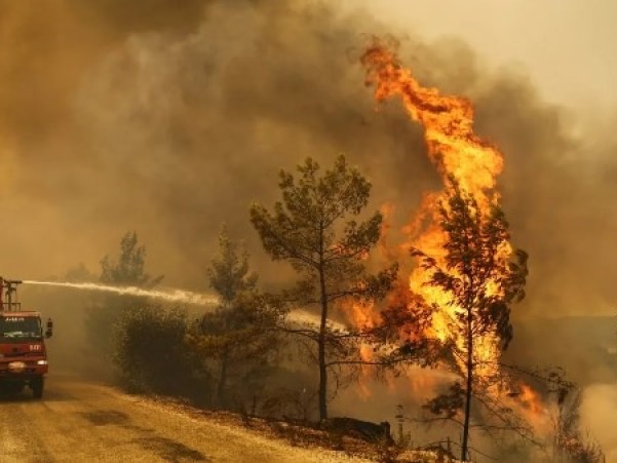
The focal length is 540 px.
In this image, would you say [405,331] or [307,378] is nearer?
[405,331]

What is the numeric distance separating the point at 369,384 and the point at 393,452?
46.0 metres

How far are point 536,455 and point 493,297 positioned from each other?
21.6m

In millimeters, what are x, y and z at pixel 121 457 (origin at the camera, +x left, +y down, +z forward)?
(4074, 4925, 11527)

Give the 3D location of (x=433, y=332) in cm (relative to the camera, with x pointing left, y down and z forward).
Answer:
(-463, 374, 2025)

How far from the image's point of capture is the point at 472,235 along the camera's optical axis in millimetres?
15838

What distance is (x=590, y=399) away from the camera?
45.1 m

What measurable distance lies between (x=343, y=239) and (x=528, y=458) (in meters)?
21.1

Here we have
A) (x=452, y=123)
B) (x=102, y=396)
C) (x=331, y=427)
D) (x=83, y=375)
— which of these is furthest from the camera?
(x=83, y=375)

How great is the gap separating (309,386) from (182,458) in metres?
39.6

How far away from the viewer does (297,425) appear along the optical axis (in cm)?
1700

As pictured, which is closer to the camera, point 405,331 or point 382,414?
point 405,331

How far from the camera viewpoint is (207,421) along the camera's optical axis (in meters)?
17.1

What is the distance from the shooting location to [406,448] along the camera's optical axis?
13843 millimetres

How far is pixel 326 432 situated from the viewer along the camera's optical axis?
15.6 metres

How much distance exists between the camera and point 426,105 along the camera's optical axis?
3207 cm

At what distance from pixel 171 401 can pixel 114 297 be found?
3461 cm

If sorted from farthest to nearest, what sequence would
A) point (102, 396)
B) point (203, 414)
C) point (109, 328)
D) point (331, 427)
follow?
point (109, 328) → point (102, 396) → point (203, 414) → point (331, 427)

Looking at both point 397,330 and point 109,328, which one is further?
point 109,328

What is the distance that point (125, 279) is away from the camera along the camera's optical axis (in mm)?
53073

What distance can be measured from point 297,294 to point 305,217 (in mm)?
2846

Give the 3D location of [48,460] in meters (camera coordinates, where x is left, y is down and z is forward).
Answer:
(5.53, 4.88, 11.18)

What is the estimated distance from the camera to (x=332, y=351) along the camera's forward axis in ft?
64.6
